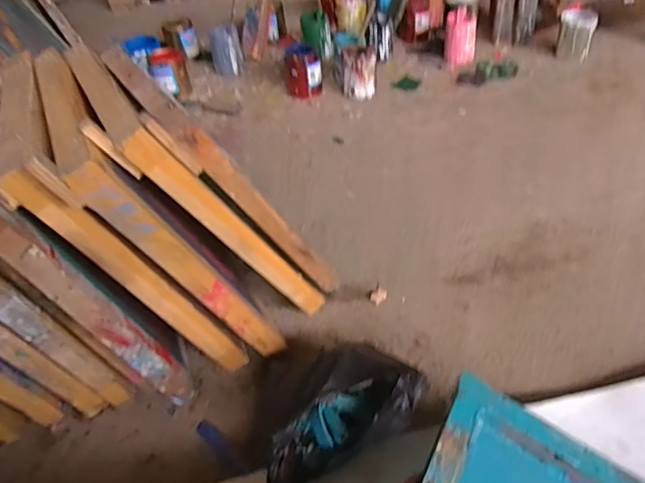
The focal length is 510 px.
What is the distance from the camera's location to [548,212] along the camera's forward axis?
3.439 feet

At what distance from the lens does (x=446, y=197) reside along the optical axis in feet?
3.678

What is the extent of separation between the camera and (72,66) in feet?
2.600

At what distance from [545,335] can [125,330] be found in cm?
65.7

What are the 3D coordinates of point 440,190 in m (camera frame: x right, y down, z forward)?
(0.272, -0.117, 1.141)

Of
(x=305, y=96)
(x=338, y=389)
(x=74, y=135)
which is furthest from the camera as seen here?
(x=305, y=96)

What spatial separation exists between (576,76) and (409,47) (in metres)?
0.561

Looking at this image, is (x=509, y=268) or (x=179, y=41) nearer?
(x=509, y=268)

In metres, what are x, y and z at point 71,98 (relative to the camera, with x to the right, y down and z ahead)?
(-0.321, -0.185, 0.676)

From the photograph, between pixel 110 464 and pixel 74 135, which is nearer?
pixel 74 135

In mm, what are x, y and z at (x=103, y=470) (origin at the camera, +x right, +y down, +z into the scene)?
(-321, 338, 781)

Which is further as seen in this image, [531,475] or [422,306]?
[422,306]

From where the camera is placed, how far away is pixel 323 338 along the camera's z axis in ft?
2.965

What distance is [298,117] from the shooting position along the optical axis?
1438 millimetres

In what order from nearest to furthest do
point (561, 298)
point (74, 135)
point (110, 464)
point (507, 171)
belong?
point (74, 135) → point (110, 464) → point (561, 298) → point (507, 171)

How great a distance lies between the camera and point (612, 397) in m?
0.721

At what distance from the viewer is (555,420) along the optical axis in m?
0.704

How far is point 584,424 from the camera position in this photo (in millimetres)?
701

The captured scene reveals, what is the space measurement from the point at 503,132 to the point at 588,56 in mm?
475

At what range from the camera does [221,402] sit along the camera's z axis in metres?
0.828

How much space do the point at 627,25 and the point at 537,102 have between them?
0.540 m

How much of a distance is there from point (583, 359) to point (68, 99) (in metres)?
0.848

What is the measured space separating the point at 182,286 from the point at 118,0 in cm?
195.2
